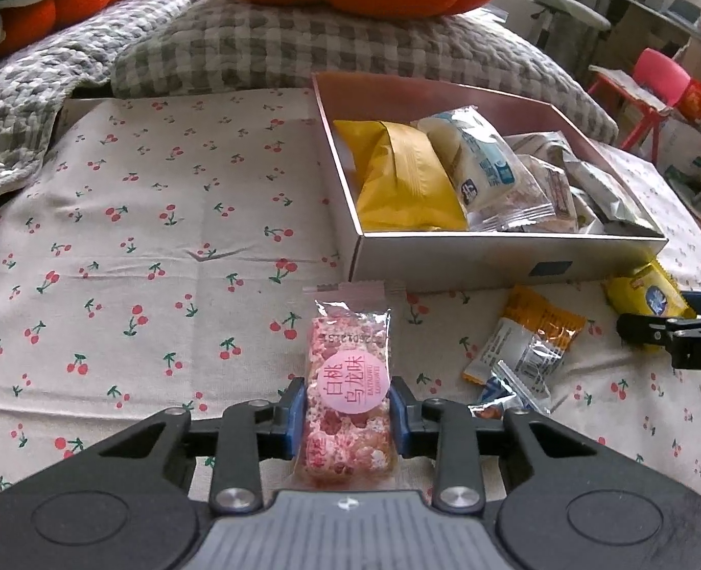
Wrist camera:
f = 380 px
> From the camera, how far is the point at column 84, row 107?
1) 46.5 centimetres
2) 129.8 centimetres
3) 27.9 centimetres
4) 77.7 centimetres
3) 27.9 centimetres
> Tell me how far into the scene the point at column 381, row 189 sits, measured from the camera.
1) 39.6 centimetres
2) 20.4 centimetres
2) 20.4 centimetres
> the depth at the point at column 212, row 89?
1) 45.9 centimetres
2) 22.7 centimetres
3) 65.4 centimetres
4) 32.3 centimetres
4) 32.3 centimetres
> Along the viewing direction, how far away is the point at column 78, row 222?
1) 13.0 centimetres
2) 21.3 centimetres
2) 21.3 centimetres
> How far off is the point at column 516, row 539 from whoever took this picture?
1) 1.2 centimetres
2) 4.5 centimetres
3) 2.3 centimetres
2) 4.5 centimetres
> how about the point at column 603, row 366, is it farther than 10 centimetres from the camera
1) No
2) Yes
2) Yes
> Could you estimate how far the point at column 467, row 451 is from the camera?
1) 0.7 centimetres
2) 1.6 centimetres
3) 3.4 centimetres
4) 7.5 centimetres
4) 7.5 centimetres
